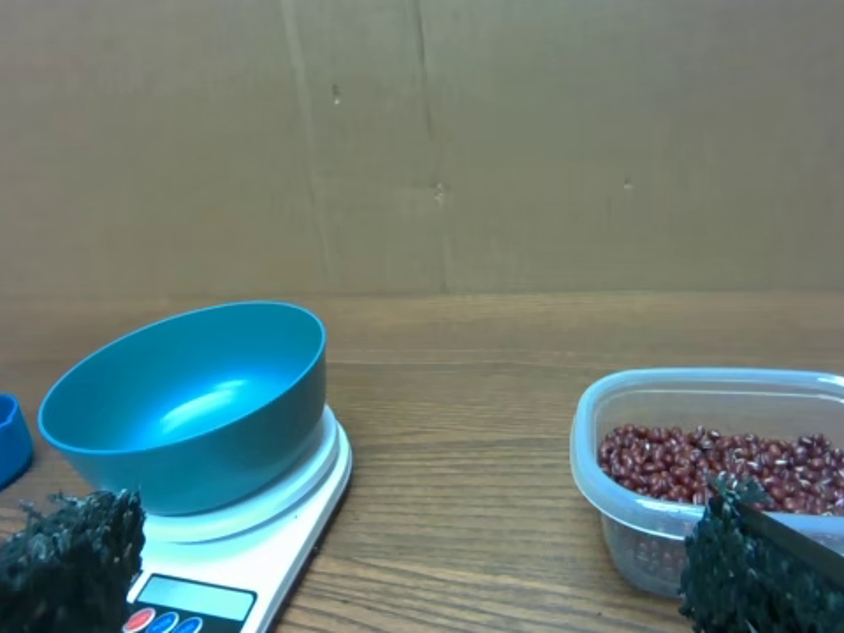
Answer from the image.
what's the side-to-side gap from the fingers to the deep round blue bowl seen at <178, 415>
Options: 17 centimetres to the left | 17 centimetres to the right
17 centimetres to the left
Fingertips to the scale seen at <225, 556>: how far?
Options: 26 centimetres | 47 centimetres
26 centimetres
The deep round blue bowl seen at <178, 415>: how far in front of the fingers, along the direction the hand points?
Options: 26 centimetres | 8 centimetres | 48 centimetres | 14 centimetres
26 centimetres
